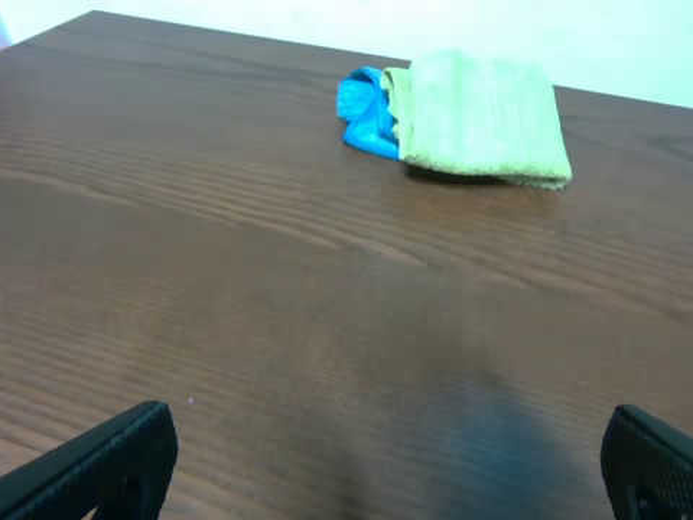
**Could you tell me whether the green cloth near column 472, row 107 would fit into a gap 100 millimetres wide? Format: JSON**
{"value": false}

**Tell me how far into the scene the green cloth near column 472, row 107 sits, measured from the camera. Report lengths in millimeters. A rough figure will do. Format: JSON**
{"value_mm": 381}

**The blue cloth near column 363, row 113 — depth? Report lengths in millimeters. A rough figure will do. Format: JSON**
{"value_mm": 424}

